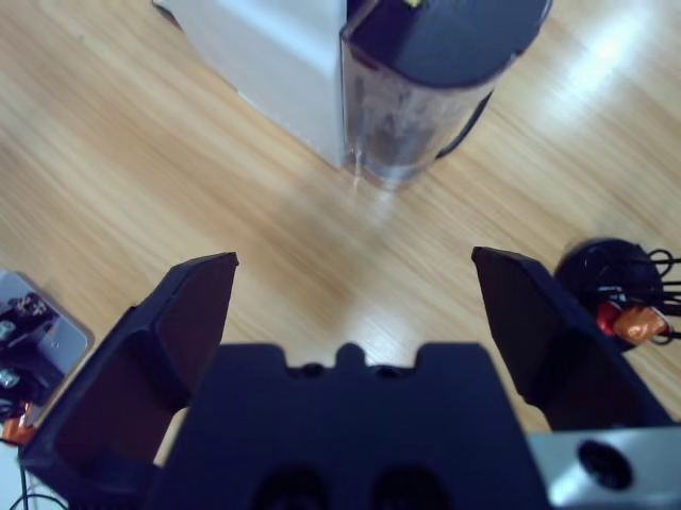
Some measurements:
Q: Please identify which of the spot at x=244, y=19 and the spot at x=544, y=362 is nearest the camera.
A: The spot at x=544, y=362, by the look of it.
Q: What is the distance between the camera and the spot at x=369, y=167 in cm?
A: Estimated at 27 centimetres.
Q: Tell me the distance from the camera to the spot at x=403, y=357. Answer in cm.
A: It's about 31 centimetres away.
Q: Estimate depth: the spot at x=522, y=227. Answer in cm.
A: The camera is 31 centimetres from the spot at x=522, y=227.
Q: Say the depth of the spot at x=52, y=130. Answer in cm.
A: It's roughly 31 centimetres from the lens.
